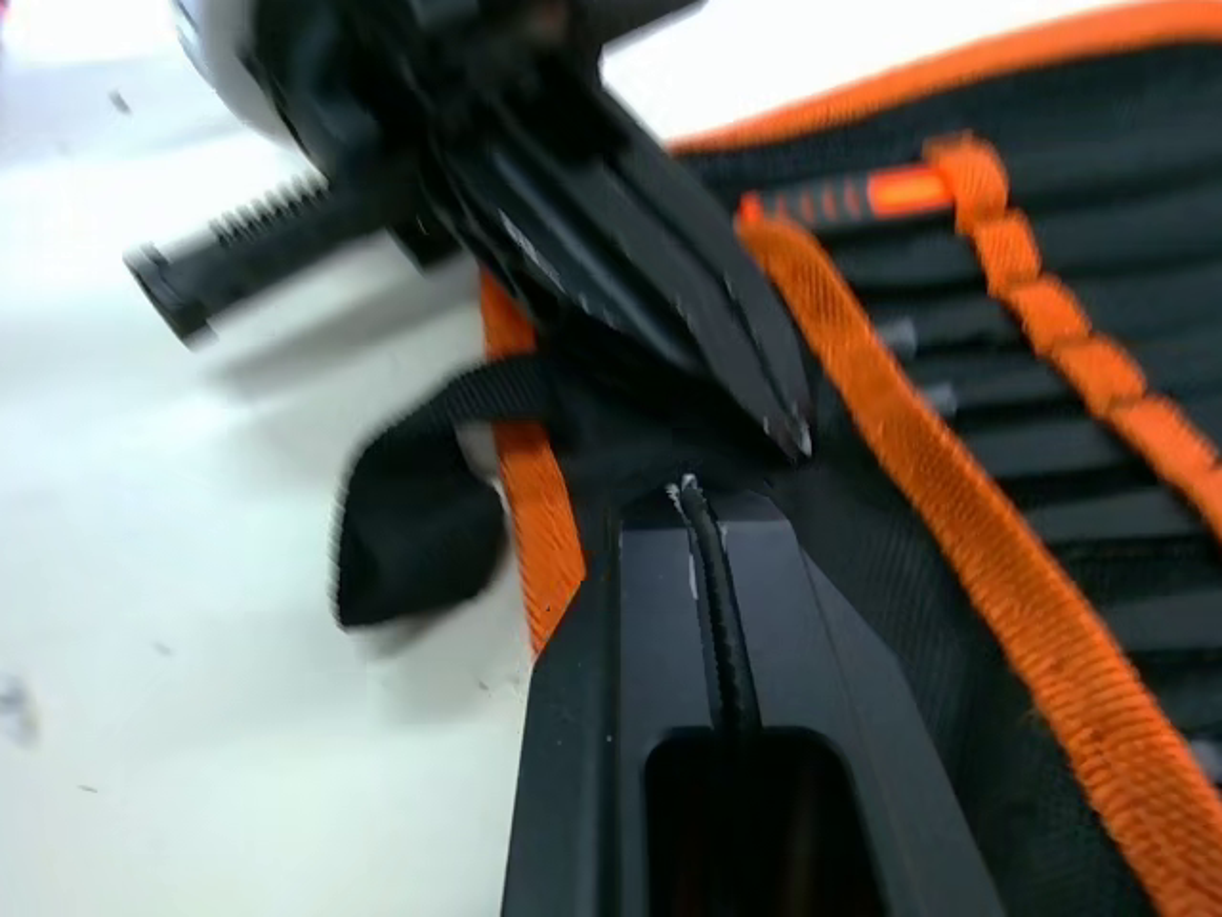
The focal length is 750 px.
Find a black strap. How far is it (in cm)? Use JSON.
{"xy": [422, 524], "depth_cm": 10.2}
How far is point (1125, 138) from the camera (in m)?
0.142
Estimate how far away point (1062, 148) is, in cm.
14.2
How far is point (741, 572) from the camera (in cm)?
7.2
